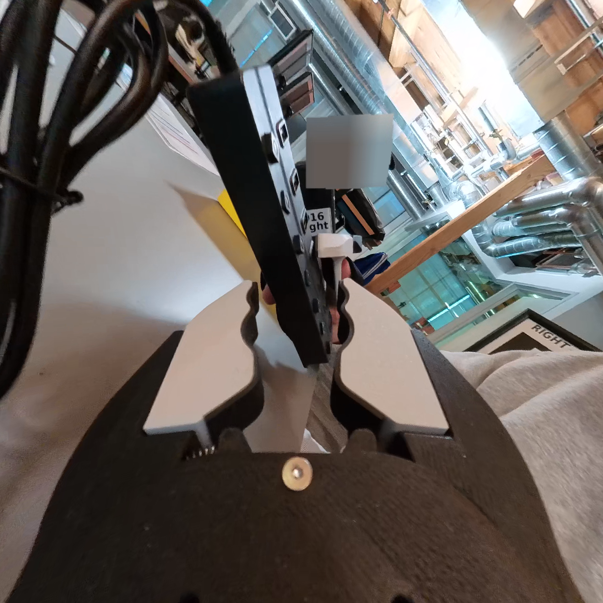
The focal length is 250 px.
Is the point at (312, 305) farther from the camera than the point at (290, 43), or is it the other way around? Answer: The point at (290, 43)
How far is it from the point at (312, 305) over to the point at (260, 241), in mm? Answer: 47 millimetres
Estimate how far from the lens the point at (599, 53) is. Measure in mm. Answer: 2127 millimetres
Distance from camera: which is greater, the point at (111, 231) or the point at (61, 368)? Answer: The point at (111, 231)
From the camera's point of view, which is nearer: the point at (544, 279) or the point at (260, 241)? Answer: The point at (260, 241)
